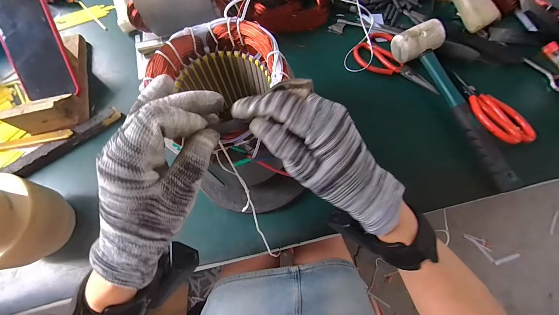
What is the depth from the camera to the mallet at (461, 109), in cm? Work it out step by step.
Opposite edges: (418, 23), (502, 191)
True size across the view ≈ 28.6 cm
Size in the image = √((502 - 418)² + (191 - 23)²) = 188 px
Focal length ≈ 240 px
Depth = focal length · true size / size in the image = 240 · 28.6 / 188 = 36.5 cm
